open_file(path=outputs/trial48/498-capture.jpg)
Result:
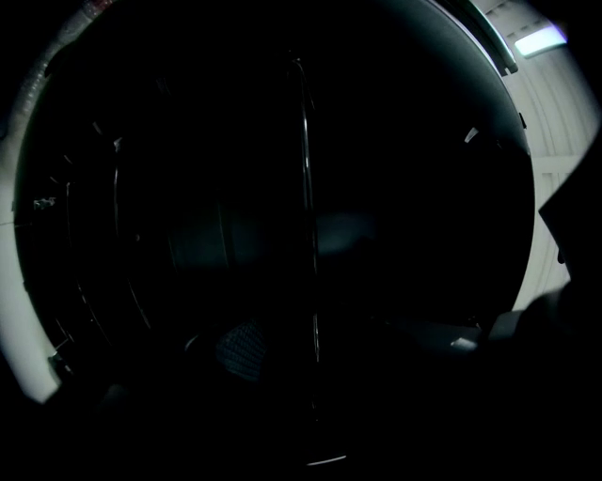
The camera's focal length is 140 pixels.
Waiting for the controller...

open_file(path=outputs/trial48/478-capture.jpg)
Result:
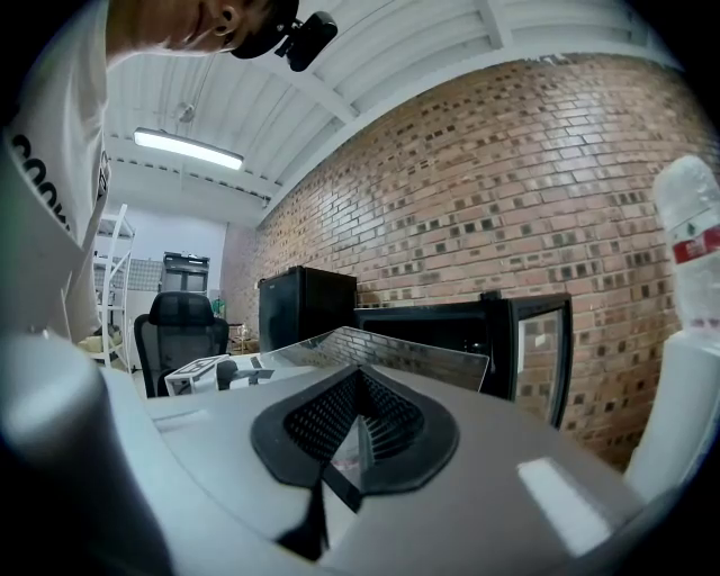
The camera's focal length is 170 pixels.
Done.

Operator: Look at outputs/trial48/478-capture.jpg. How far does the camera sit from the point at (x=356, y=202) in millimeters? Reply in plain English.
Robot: The depth is 1026 mm.
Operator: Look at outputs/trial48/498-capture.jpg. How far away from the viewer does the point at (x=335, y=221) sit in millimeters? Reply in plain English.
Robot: The depth is 326 mm.
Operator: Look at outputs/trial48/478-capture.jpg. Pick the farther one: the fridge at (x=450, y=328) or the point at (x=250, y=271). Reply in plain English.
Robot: The point at (x=250, y=271) is more distant.
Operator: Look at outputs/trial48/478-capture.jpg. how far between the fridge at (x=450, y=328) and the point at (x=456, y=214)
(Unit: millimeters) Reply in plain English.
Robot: Somewhere around 524 mm.
